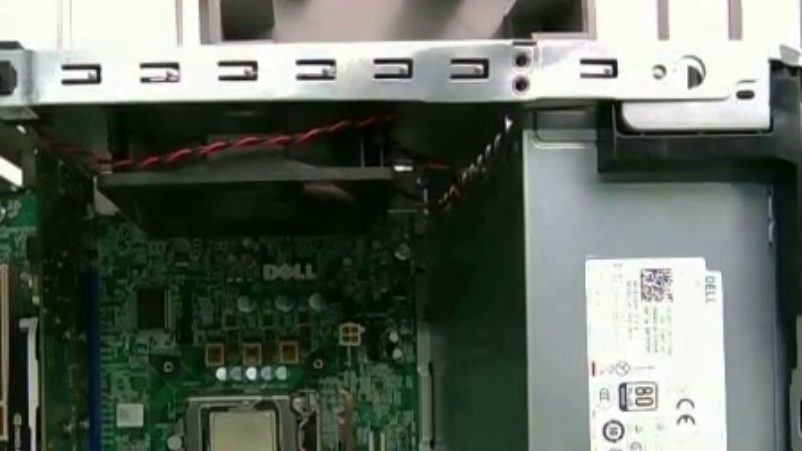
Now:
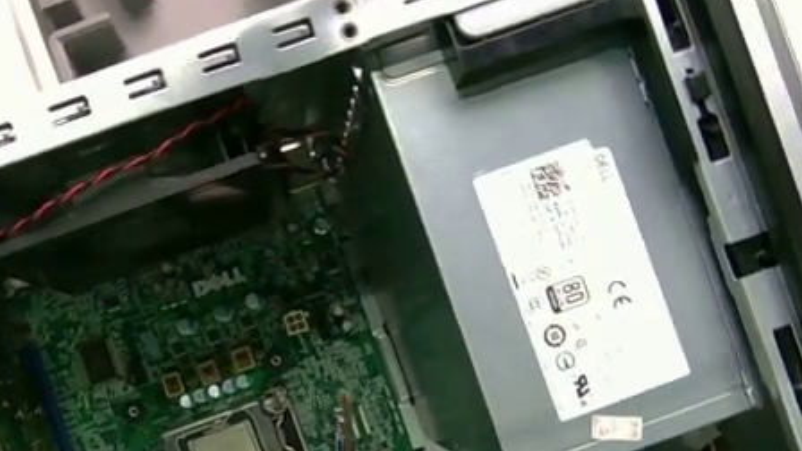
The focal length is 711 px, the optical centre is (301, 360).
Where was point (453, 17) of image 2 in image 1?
[621, 103]
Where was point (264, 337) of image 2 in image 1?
[313, 338]
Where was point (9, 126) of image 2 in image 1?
[176, 66]
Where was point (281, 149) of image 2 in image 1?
[396, 168]
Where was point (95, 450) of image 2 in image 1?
[120, 391]
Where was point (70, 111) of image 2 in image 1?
[237, 72]
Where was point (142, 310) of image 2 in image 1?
[208, 274]
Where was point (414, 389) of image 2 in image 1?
[438, 434]
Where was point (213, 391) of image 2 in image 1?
[251, 373]
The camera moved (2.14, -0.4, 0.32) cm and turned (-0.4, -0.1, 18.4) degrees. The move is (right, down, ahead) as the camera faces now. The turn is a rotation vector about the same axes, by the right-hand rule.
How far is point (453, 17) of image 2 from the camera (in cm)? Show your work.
Match in image 1: (621, 103)
Lens distortion: small
Without the rotation = (621, 103) rotated by (0.4, 0.1, -18.4) degrees = (525, 9)
Shift in x = 525 - 453 = 72 px
Pixels from centre = 525 - 301 = 224 px
Depth = (focal length · move right - pixels from centre · move ahead) / shift = (711 · 2.14 - 224 · 0.32) / 72 = (1521.54 - 71.68) / 72 = 1449.86 / 72 = 20.1 cm
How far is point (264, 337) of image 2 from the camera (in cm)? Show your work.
Match in image 1: (313, 338)
Lens distortion: small
Without the rotation = (313, 338) rotated by (0.4, 0.1, -18.4) degrees = (306, 330)
Shift in x = 306 - 264 = 42 px
Pixels from centre = 306 - 301 = 5 px
Depth = (focal length · move right - pixels from centre · move ahead) / shift = (711 · 2.14 - 5 · 0.32) / 42 = (1521.54 - 1.6) / 42 = 1519.94 / 42 = 36.2 cm
